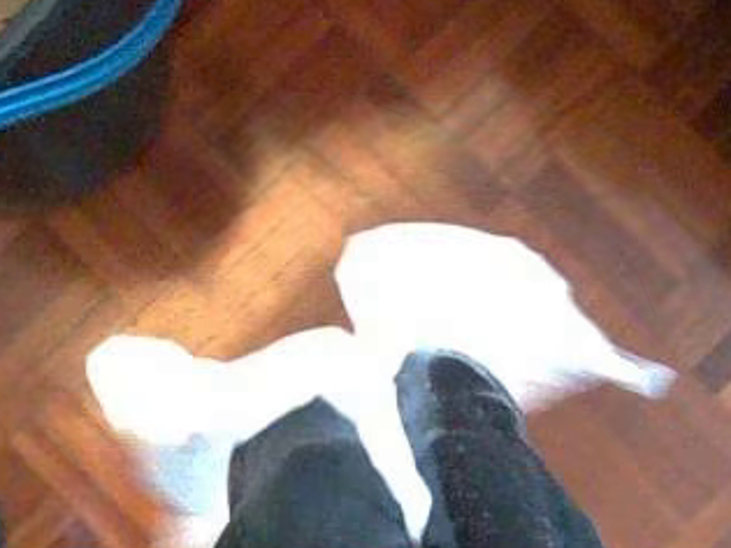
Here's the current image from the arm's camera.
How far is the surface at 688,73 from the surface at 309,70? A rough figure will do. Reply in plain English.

~11 in

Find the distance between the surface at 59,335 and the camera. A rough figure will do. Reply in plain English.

That's 26 in.

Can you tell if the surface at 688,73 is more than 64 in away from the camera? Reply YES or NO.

NO

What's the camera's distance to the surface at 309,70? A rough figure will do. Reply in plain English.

I'd estimate 27 in.

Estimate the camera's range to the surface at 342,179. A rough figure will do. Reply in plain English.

Somewhere near 27 in.

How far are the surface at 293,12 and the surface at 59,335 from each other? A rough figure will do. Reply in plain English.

It comes to 11 in.

